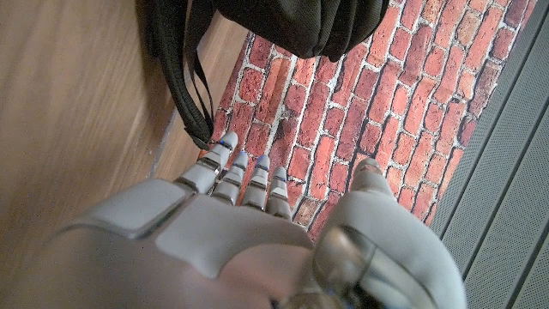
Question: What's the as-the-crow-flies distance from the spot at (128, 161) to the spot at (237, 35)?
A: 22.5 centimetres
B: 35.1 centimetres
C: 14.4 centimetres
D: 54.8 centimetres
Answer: B

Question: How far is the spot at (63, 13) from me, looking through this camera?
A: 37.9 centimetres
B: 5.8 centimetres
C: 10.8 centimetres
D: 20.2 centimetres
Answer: C

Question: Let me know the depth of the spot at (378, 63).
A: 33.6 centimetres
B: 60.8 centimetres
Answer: B

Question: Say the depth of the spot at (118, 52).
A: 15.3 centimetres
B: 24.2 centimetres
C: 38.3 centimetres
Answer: A

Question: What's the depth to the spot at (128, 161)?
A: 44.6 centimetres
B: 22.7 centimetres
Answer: B

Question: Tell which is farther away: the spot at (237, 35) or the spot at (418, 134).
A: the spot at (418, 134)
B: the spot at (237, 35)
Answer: A

